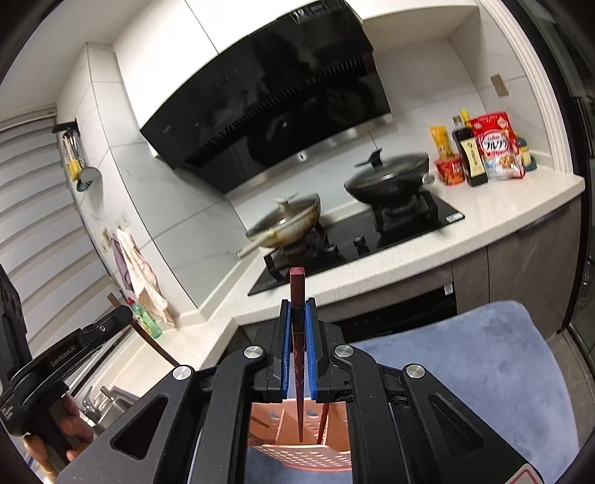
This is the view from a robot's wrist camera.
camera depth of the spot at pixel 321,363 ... 73 millimetres
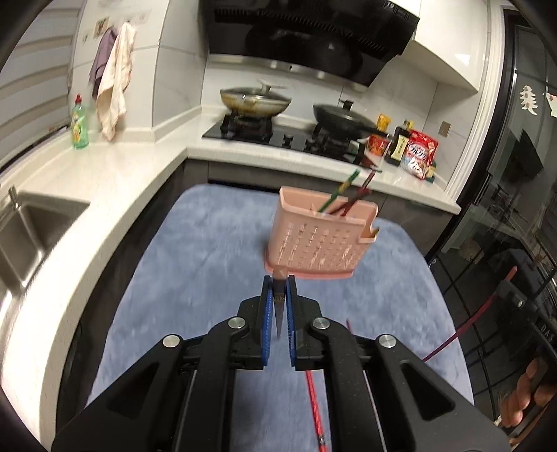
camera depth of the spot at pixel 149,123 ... 578 millimetres
